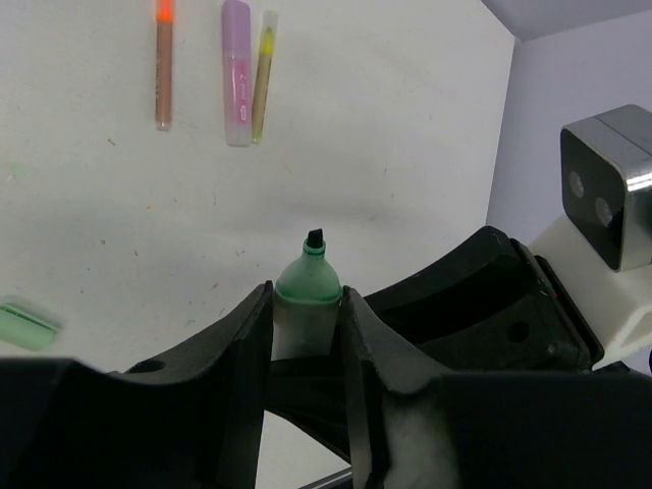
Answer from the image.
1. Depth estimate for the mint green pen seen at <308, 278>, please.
13.3 centimeters
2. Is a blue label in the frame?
nope
